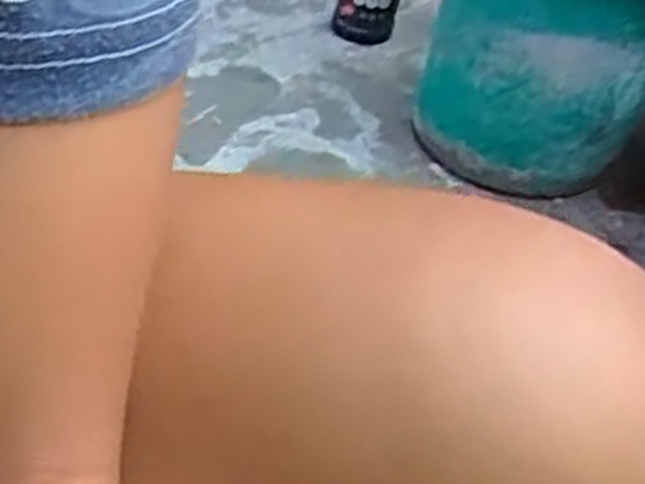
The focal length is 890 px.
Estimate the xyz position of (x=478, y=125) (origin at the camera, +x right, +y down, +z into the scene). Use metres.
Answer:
(0.153, -0.116, 1.000)

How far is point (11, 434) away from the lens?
0.189 m

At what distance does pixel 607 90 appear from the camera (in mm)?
940

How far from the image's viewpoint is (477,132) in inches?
39.28

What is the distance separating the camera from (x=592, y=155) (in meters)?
0.908

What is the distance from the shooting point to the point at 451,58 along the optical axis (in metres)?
0.979

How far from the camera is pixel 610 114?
37.04 inches

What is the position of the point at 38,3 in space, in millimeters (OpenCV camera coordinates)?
(-51, -43, 162)

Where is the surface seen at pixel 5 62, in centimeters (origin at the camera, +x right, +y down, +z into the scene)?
(-5.8, -3.3, 16.2)

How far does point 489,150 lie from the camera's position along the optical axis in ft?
3.222

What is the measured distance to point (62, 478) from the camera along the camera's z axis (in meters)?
0.195

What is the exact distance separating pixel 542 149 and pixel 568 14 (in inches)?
5.63

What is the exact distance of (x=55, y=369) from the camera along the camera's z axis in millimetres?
189
